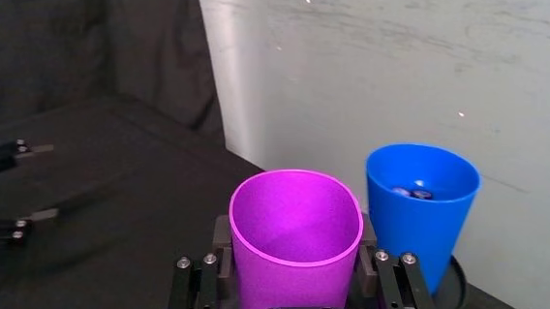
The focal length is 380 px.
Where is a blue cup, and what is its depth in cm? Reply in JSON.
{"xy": [419, 207], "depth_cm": 19.7}
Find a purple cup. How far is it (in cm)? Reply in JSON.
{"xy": [294, 236], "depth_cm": 17.5}
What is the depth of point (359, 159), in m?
0.77
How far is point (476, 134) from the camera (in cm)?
56.9
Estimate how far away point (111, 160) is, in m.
0.57
